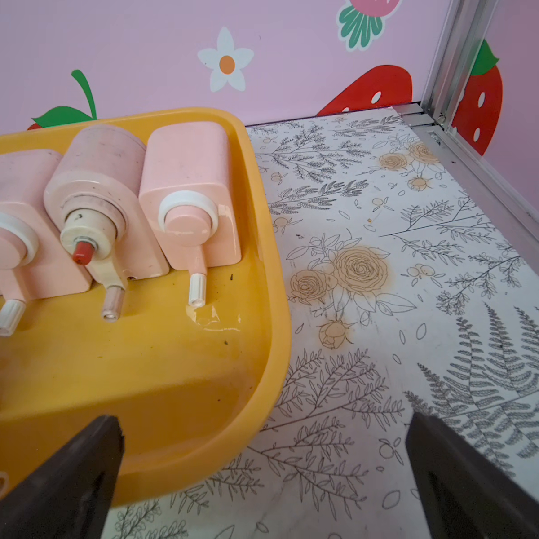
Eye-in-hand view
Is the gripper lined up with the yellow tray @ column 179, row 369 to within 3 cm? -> No.
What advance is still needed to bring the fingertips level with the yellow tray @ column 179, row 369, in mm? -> Around 78 mm.
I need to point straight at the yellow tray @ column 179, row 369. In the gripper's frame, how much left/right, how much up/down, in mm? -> 53 mm to the left, then 51 mm down.
